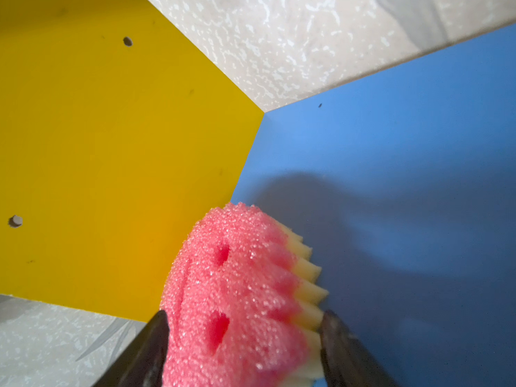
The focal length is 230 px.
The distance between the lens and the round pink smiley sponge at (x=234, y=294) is 108 millimetres.
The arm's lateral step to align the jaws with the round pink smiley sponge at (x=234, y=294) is 2 millimetres left.
